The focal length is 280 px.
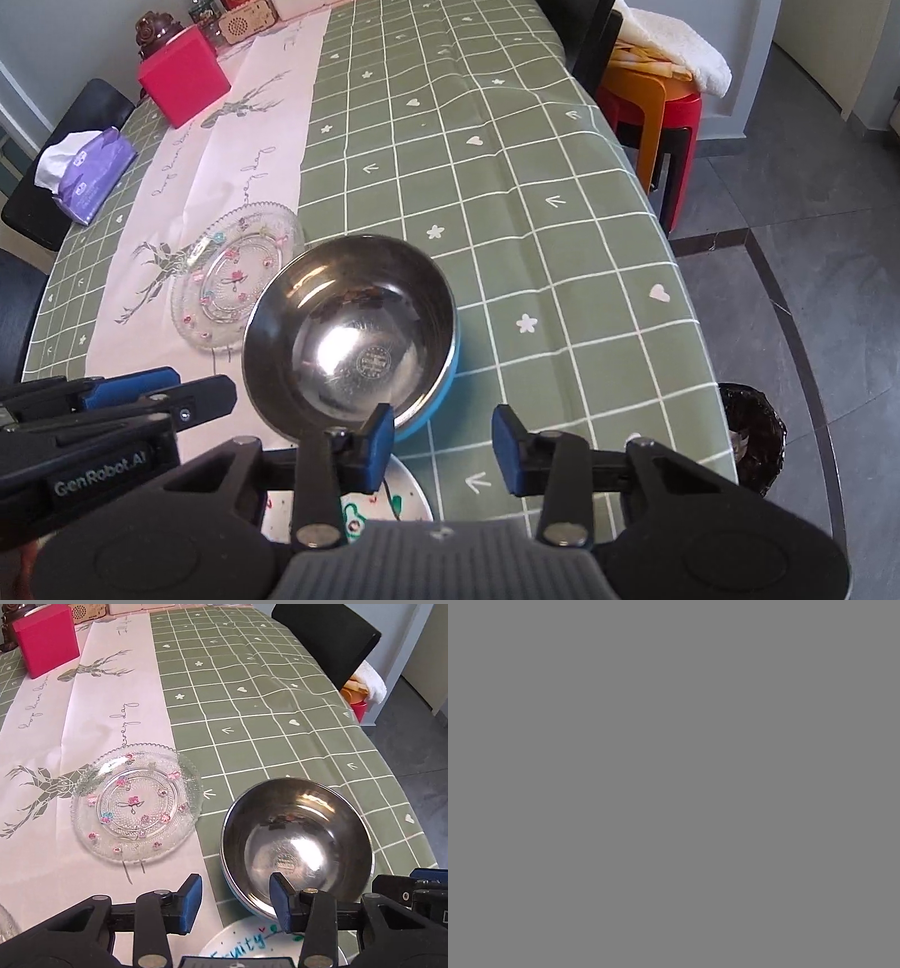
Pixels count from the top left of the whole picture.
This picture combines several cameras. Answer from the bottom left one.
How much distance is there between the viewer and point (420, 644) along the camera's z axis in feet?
6.02

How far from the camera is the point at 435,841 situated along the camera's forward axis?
3.844 feet

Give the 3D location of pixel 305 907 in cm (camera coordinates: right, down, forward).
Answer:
(2.9, 4.4, 9.3)

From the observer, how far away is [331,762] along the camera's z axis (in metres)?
0.36

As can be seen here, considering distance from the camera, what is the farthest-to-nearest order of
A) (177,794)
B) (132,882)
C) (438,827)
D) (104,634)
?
1. (438,827)
2. (104,634)
3. (177,794)
4. (132,882)

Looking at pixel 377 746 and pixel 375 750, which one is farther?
pixel 377 746

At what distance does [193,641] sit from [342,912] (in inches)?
23.51

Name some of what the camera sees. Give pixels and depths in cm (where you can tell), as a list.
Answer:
- steel bowl [297, 840]
- black chair [326, 631]: 52.2 cm
- white painted plate [246, 943]: 22.0 cm
- clear glass plate [136, 802]
- red box [45, 641]: 42.6 cm

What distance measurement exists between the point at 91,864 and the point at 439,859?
153.1cm

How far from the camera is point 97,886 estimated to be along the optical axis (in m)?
0.25

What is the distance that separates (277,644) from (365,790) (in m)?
0.40

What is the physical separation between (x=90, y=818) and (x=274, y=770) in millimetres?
226

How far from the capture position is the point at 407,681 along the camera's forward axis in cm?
216.0

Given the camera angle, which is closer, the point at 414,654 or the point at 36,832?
the point at 36,832

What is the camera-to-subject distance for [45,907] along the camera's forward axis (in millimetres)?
226

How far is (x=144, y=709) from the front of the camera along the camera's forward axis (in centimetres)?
40.1

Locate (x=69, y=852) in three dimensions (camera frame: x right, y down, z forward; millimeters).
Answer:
(-167, 67, 265)

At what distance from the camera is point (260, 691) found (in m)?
0.45
